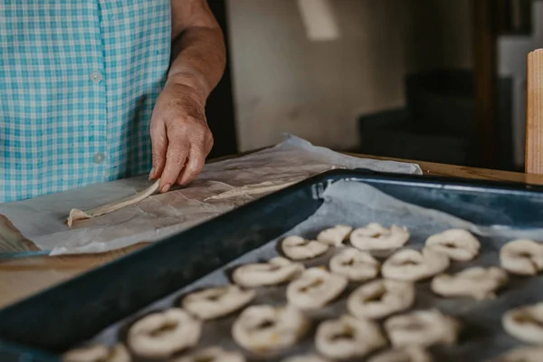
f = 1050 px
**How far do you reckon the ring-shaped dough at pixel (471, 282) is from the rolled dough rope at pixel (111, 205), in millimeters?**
Roughly 441 mm.

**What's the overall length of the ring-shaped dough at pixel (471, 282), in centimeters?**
Roughly 7.1 cm.

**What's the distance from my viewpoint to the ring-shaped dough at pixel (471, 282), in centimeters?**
Roughly 96.4 cm.

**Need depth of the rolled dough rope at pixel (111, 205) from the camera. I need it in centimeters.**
Roughly 120.0 cm.

